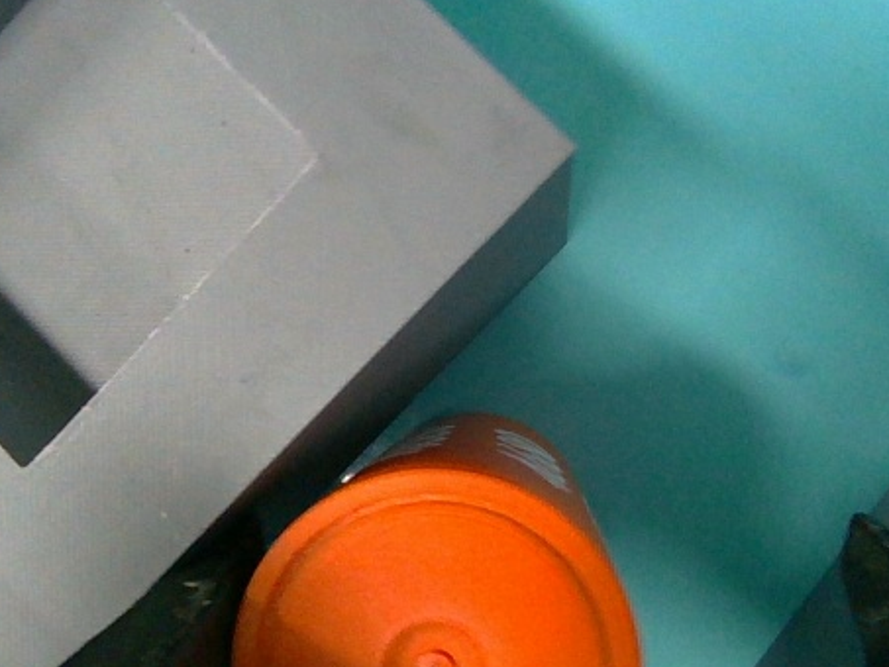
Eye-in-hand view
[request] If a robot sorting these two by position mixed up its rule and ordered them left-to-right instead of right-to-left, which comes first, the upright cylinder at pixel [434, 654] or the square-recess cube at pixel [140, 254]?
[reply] the square-recess cube
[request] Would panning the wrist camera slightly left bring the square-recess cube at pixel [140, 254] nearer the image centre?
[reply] yes
